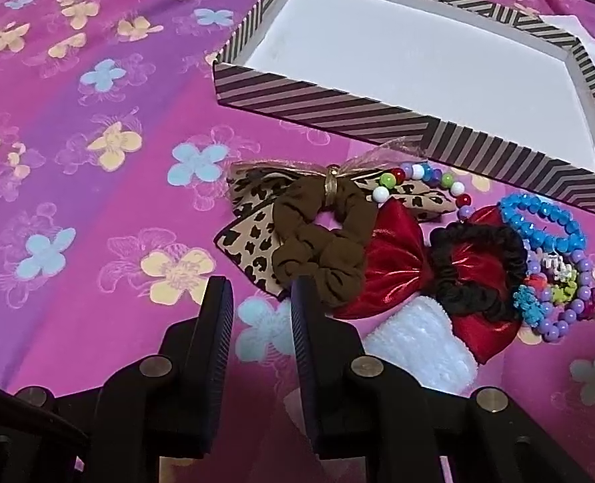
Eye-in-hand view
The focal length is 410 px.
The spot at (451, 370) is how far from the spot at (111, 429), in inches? I get 5.7 inches.
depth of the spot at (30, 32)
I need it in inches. That's 11.8 inches.
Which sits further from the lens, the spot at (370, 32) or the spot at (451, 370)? The spot at (370, 32) is more distant.
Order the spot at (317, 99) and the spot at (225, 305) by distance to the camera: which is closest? The spot at (225, 305) is closer.
